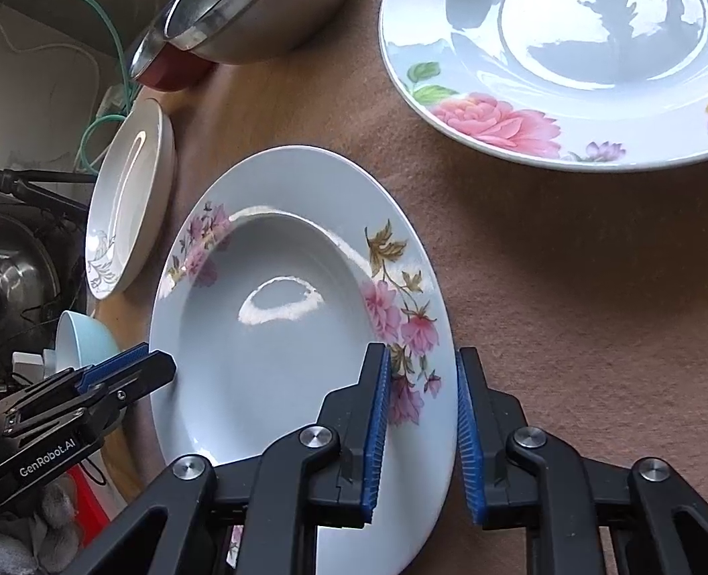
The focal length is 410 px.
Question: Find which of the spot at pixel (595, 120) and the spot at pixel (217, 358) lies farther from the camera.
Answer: The spot at pixel (217, 358)

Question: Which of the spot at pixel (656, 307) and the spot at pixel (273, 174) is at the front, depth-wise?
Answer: The spot at pixel (656, 307)

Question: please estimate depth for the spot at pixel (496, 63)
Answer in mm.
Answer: 133mm

